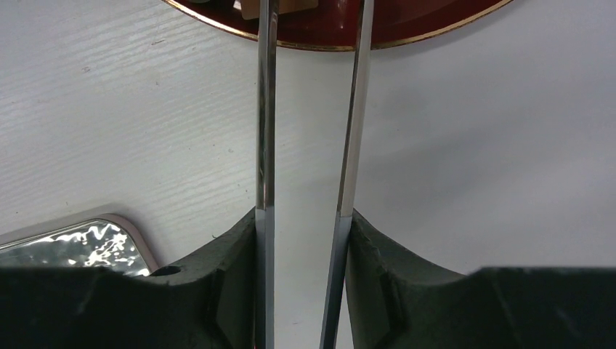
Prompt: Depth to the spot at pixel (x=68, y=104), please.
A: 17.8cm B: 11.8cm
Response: A: 17.8cm

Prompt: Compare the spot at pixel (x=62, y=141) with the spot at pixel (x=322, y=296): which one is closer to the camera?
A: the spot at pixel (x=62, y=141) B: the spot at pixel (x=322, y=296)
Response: A: the spot at pixel (x=62, y=141)

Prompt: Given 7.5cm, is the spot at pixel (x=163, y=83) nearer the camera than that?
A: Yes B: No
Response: B: No

